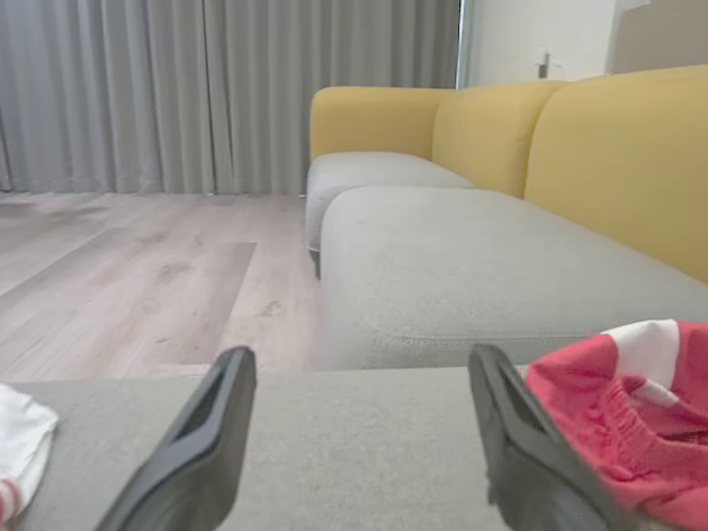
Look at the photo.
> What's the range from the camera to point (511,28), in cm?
265.4 cm
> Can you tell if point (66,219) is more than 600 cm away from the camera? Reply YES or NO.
NO
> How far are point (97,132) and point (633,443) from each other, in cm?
377.1 cm
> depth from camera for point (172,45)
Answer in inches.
134.7 in
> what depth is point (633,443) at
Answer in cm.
26.5 cm
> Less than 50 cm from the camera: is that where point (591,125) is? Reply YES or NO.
NO
